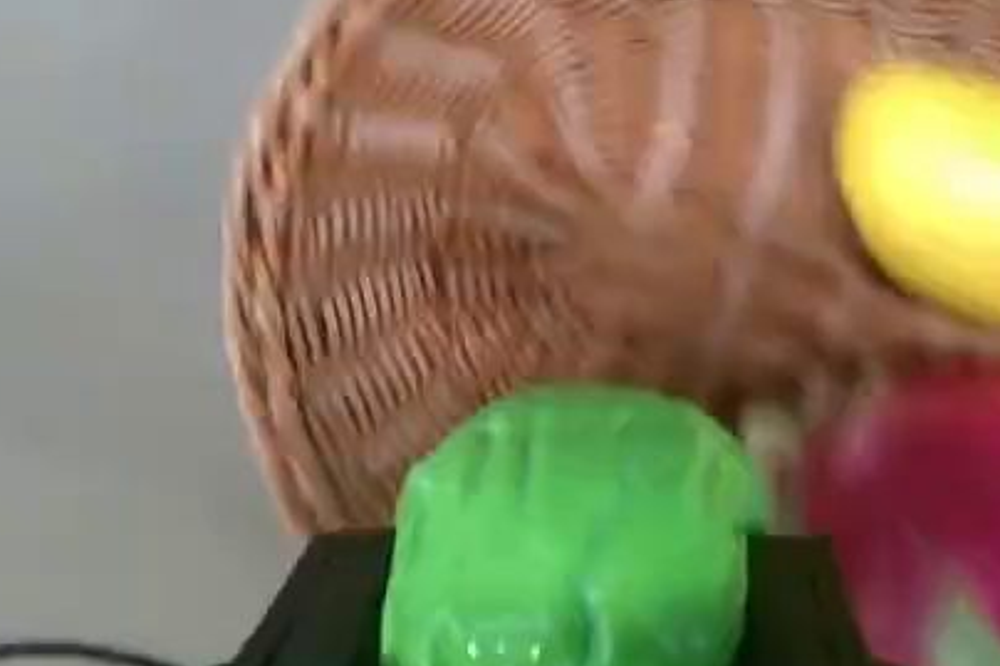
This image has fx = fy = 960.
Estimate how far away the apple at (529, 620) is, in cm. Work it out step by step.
Real size ~ 4.4 cm
Endpoints: (382, 614), (743, 629)
Size in the image = sqrt((743 - 382)**2 + (629 - 614)**2) = 361 px
Depth = focal length * real size / size in the image = 960 * 4.4 / 361 = 11.7 cm
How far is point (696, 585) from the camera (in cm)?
11.5
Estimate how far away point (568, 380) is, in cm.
29.3
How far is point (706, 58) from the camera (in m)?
0.28
